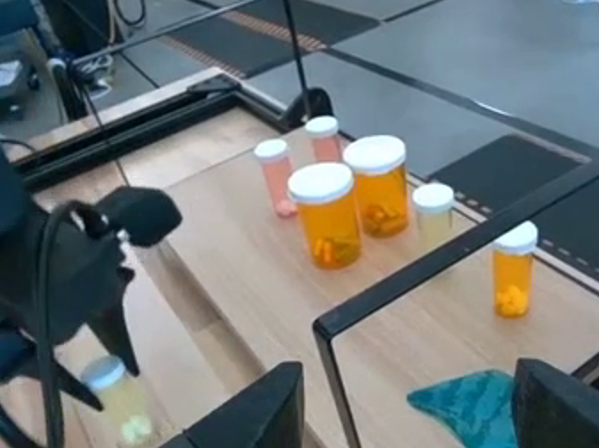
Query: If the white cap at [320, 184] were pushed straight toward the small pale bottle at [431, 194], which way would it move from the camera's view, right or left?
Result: right
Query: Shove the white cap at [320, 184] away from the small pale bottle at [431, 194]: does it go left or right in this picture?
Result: left
